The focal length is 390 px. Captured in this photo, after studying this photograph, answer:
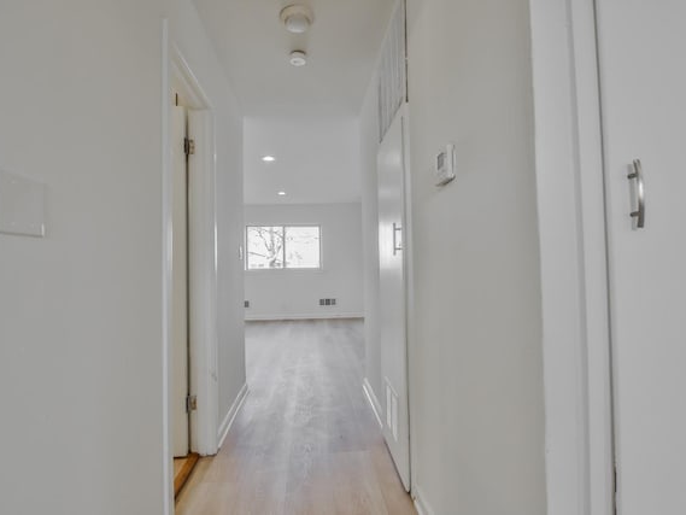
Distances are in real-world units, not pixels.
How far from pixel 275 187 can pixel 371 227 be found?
3893mm

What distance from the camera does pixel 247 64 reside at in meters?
2.60

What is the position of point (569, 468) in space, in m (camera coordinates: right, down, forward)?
(0.44, 0.41, 0.77)

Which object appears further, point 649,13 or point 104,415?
point 104,415

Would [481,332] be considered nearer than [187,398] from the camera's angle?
Yes

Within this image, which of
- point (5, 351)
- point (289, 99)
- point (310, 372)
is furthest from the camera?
point (310, 372)

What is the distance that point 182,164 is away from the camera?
2.21 meters

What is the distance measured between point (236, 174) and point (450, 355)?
238 centimetres

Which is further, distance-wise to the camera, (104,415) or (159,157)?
(159,157)

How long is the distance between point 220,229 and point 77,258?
1622 mm

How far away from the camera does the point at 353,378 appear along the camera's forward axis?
382 cm

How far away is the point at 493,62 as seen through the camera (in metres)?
0.99

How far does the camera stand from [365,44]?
2.40m

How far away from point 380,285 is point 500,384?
1.57 metres

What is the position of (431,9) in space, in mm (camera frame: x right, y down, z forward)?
(327, -924, 1474)

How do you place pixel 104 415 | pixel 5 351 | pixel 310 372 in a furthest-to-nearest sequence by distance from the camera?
pixel 310 372 → pixel 104 415 → pixel 5 351

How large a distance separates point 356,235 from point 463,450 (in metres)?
7.26

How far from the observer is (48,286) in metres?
0.82

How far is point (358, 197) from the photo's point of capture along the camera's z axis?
7.76 meters

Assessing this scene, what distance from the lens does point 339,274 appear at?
8.48m

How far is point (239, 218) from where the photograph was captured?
329 centimetres

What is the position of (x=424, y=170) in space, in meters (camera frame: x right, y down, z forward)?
(0.33, -0.35, 1.60)

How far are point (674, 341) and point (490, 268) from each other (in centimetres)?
39
